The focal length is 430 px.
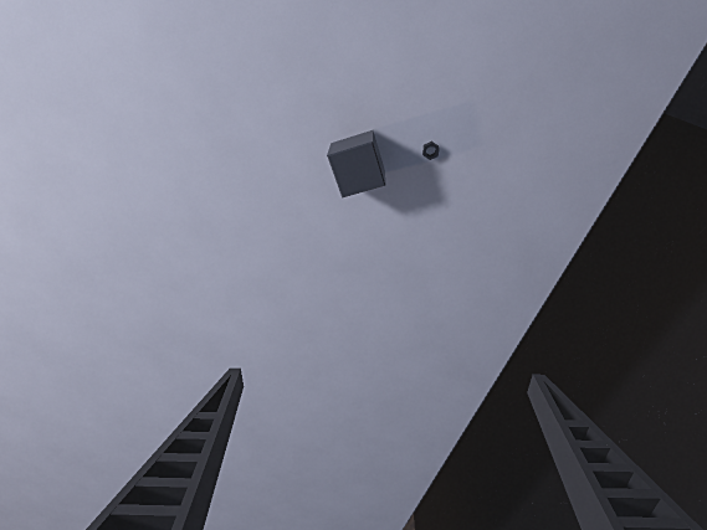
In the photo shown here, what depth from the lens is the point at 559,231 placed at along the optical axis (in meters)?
0.403

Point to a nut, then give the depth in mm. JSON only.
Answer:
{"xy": [430, 155], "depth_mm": 368}

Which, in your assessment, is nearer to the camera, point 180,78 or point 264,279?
point 180,78

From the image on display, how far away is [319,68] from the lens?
0.340 meters

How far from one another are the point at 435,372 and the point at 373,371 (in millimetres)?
72

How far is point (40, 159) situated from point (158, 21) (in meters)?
0.174

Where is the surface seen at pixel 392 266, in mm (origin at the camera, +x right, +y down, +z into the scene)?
(38, 2, 431)

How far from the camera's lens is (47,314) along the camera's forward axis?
485 mm

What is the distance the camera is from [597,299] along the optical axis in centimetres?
80.2

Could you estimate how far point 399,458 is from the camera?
0.588m

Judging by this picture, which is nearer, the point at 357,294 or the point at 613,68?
the point at 613,68

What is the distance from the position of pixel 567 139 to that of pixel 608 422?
549 mm

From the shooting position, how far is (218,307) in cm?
46.8

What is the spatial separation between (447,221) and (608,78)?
16.5 centimetres

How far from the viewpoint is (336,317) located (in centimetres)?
46.7

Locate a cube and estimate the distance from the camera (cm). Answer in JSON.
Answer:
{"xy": [357, 164], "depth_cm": 34.0}

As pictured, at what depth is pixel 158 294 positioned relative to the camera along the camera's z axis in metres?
0.463

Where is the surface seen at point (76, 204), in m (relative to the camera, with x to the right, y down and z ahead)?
(-0.266, -0.058, 0.411)

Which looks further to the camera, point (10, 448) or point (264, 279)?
point (10, 448)
